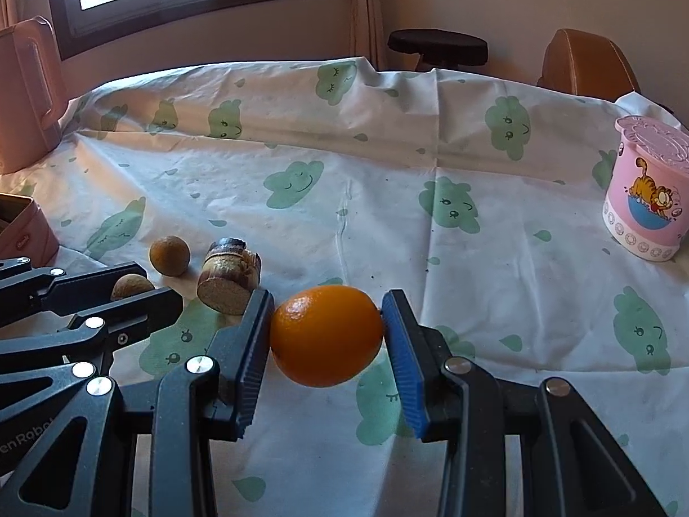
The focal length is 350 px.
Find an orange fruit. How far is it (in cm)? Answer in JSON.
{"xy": [326, 330], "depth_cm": 9.9}
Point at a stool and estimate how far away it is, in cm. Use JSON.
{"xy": [451, 50], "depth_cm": 164.7}
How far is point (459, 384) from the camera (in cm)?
6.8
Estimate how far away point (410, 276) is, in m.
0.186
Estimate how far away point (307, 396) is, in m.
0.138
